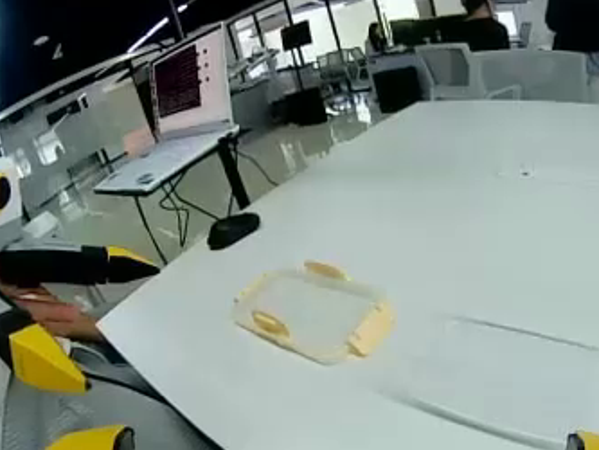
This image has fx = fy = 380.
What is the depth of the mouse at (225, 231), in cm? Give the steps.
Actual size ≈ 9.5 cm
Edges: (208, 243), (254, 214)
Size in pixels = sqrt((254 - 208)^2 + (243 - 214)^2) = 54 px
Depth = focal length * actual size / size in pixels = 380 * 9.5 / 54 = 66.9 cm
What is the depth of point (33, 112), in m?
3.774
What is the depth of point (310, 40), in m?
4.265
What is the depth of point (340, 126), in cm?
431.3
